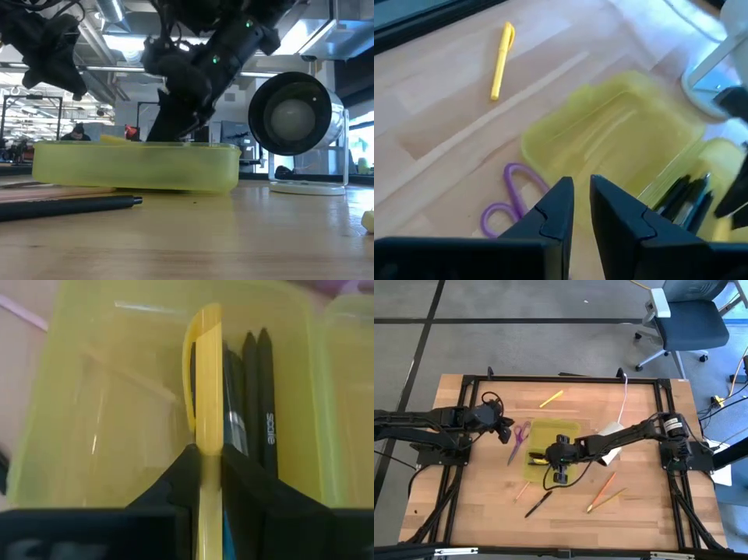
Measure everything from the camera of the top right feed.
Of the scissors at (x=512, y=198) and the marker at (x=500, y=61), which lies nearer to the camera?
The scissors

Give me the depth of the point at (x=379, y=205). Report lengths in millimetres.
222 mm

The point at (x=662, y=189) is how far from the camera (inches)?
12.0 in

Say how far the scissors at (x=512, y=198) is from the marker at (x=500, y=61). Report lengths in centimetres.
18.3 cm

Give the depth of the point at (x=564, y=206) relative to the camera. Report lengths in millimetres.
75 mm

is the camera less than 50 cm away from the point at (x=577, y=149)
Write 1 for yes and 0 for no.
1

